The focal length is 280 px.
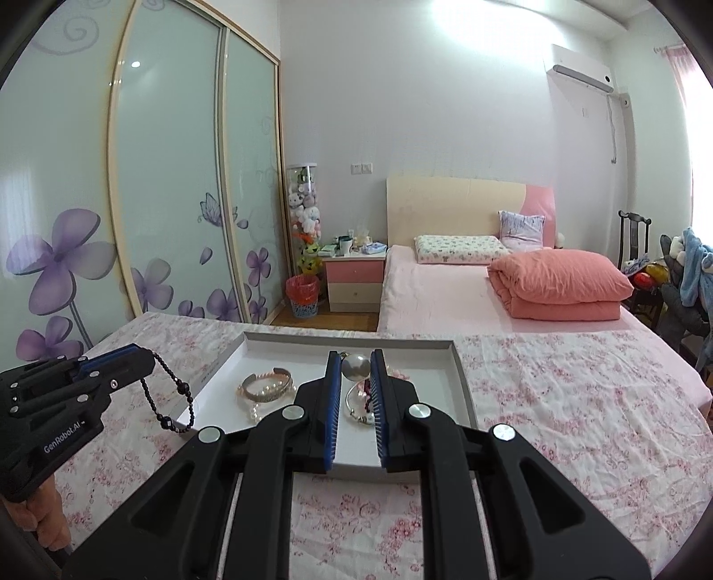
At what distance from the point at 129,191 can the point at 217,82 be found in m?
0.931

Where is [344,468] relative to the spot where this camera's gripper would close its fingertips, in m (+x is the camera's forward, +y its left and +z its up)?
(0.070, 0.011, -0.116)

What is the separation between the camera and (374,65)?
5.702 ft

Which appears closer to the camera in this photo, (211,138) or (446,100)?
(211,138)

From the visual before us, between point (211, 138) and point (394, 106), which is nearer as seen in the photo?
point (211, 138)

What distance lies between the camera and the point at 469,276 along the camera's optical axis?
1513 mm

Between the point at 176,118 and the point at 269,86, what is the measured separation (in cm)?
119.0

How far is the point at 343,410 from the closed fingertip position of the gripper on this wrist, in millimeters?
203

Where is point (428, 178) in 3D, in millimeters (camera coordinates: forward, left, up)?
(1992, -567, 872)

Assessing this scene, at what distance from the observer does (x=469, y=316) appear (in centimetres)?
111.7

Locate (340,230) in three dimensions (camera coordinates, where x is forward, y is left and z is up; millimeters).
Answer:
(2302, 129, 503)

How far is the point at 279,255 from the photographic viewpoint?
223.3 cm

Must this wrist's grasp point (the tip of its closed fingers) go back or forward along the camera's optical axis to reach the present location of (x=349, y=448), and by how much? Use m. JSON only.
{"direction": "forward", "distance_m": 0.120}

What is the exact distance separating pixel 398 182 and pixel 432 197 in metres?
0.290

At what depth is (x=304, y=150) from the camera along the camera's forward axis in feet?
6.878

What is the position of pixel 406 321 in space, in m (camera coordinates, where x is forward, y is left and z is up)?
(1.129, -0.209, -0.130)

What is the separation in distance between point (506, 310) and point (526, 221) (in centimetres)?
114.4

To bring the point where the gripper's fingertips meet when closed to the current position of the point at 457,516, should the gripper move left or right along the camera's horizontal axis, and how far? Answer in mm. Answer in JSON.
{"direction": "right", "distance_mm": 19}

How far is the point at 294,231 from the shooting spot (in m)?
2.186

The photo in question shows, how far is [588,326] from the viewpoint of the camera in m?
0.904

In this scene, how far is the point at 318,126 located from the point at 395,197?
0.902 m

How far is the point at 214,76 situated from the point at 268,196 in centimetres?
105.9

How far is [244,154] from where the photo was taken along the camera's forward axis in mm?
1592

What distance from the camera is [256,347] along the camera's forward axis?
41.5 centimetres

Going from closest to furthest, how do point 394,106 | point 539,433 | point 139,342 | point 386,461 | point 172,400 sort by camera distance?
point 386,461 < point 539,433 < point 172,400 < point 139,342 < point 394,106

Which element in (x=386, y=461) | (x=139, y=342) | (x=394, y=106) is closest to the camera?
(x=386, y=461)

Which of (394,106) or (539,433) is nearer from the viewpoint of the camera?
(539,433)
